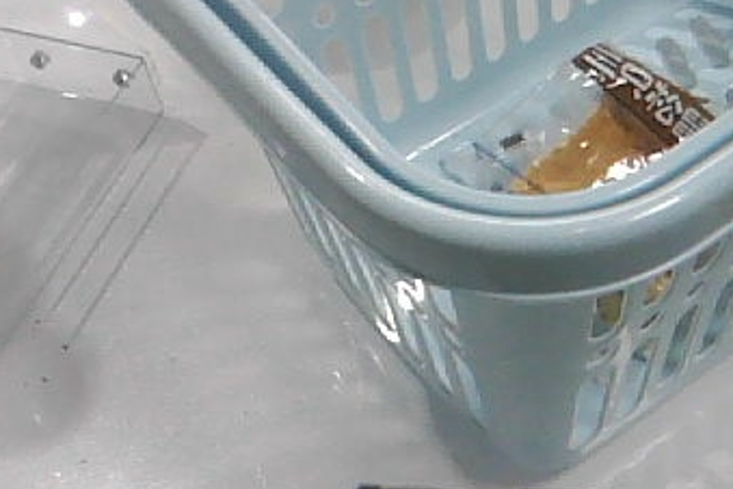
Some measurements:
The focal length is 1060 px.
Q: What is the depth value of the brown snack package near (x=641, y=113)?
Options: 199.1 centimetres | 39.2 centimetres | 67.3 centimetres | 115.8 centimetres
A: 39.2 centimetres
